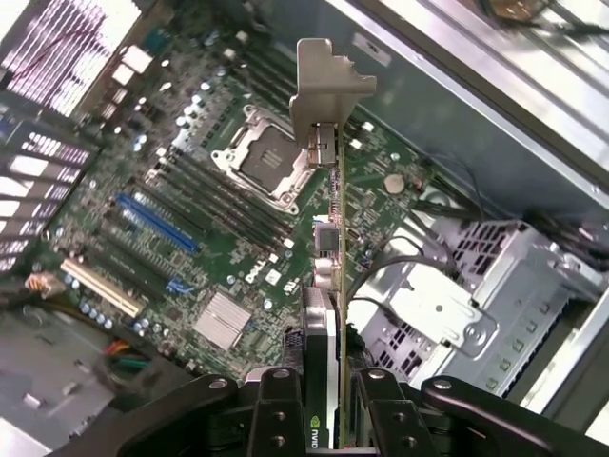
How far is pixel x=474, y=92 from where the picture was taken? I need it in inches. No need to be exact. Roughly 9 in.
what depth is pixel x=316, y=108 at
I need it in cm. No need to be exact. Roughly 13 cm.
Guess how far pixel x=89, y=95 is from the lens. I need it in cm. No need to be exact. Roughly 34 cm.
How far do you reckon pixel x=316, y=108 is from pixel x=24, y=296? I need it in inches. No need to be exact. Roughly 13 in.
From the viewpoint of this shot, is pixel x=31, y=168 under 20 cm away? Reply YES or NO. NO.
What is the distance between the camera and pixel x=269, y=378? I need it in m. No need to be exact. Roughly 0.10 m.
